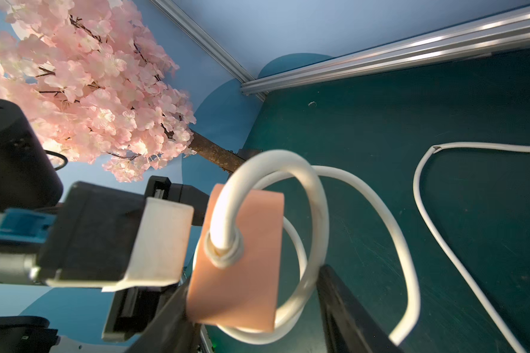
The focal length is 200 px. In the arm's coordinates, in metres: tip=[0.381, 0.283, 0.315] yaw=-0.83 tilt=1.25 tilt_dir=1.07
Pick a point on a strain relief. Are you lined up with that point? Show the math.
Strain relief: pixel (223, 250)
Going straight down, the gripper lands at: (259, 284)
Offset right in the picture ~ 0.013 m (measured in the arm's xy plane; from this camera angle, the point appears left of the landing spot)
Offset up in the picture ~ 0.004 m
Picture right, in the arm's axes = (cos(yaw), sin(yaw)) = (cos(-0.83), sin(-0.83)) = (0.675, -0.738)
Picture up, in the arm's axes = (-sin(yaw), cos(yaw)) = (0.738, 0.675)
Move = offset right * picture right + offset up * picture up = 0.013 * (0.675, -0.738) + 0.004 * (0.738, 0.675) = (0.012, -0.007) m
Target = tip + move = (0.381, 0.283) + (0.012, -0.007) = (0.393, 0.276) m
Length of the move = sqrt(0.012**2 + (-0.007)**2) = 0.014 m
Lined up (within 0.02 m)? 0.014 < 0.02, so yes
